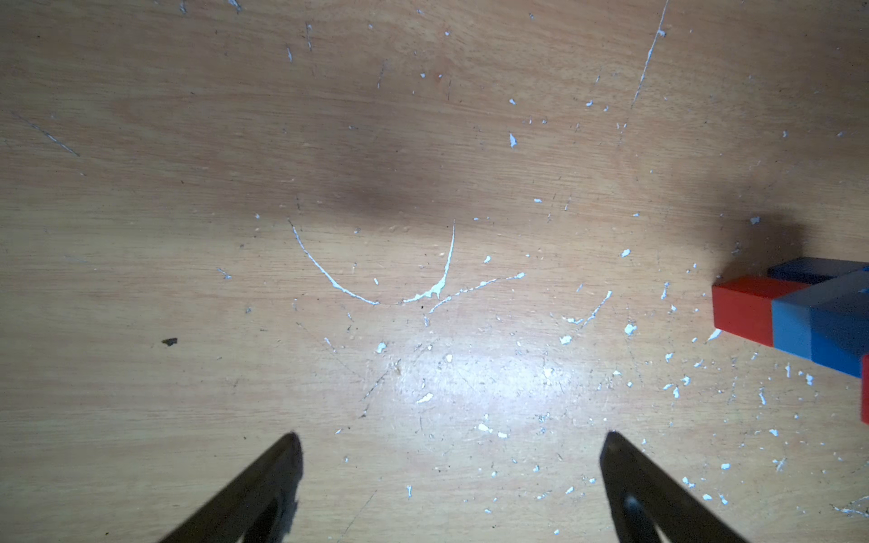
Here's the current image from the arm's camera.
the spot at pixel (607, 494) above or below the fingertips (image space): below
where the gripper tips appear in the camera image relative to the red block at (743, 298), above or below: below
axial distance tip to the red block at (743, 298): 12.1 cm
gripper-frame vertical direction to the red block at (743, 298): down
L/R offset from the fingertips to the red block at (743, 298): 21.4 cm to the right
